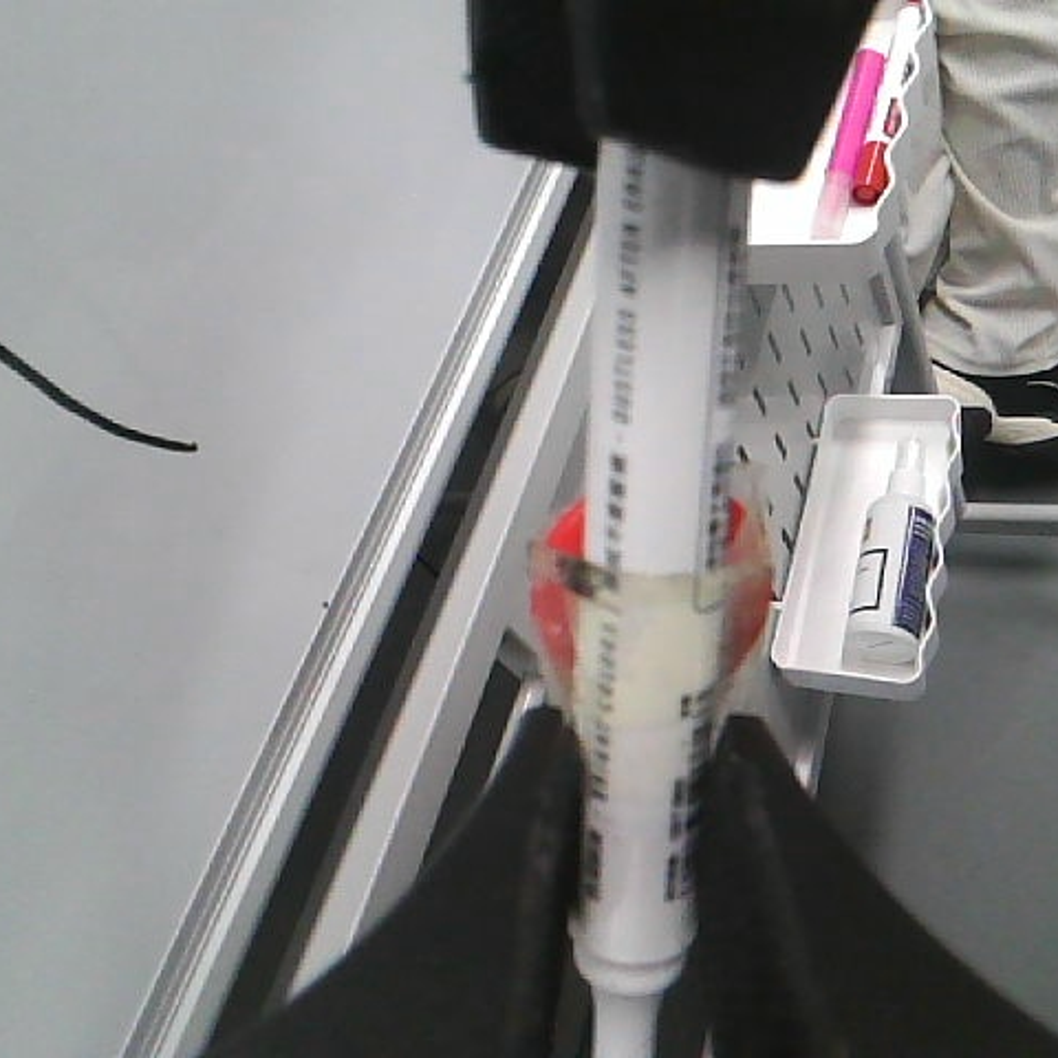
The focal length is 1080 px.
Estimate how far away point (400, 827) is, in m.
0.309
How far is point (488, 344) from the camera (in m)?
0.347
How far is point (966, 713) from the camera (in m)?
1.059
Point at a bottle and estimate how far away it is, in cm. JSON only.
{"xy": [898, 538], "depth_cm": 62.5}
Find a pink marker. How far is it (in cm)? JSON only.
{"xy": [862, 109], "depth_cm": 55.9}
